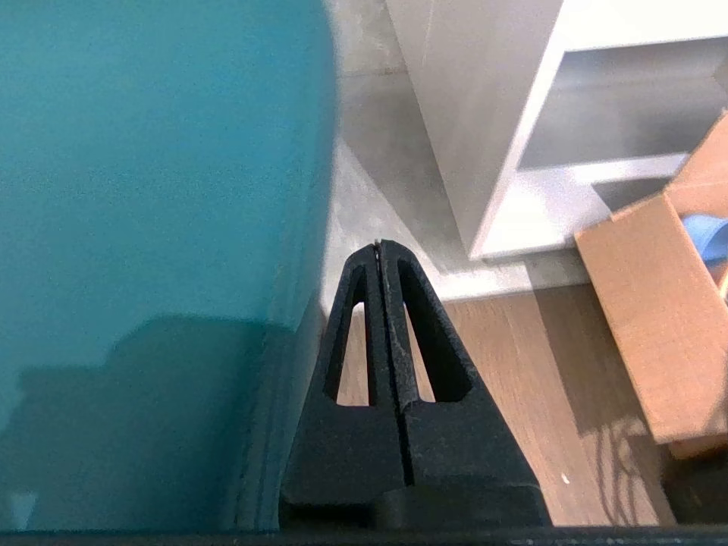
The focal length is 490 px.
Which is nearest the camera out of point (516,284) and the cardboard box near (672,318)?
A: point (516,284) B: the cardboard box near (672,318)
B
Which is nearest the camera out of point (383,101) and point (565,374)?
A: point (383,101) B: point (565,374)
B
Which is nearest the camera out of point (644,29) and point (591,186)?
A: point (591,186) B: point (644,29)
B
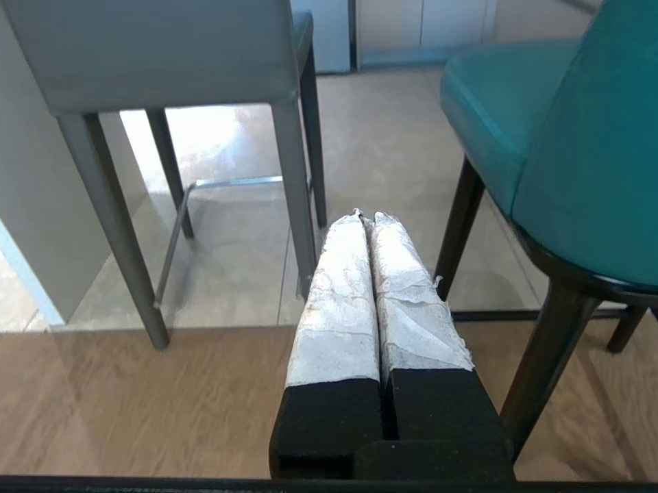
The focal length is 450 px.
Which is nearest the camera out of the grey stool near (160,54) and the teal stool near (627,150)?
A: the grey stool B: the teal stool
B
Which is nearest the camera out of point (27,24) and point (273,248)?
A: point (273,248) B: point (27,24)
B
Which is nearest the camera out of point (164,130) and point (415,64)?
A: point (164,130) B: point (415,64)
A
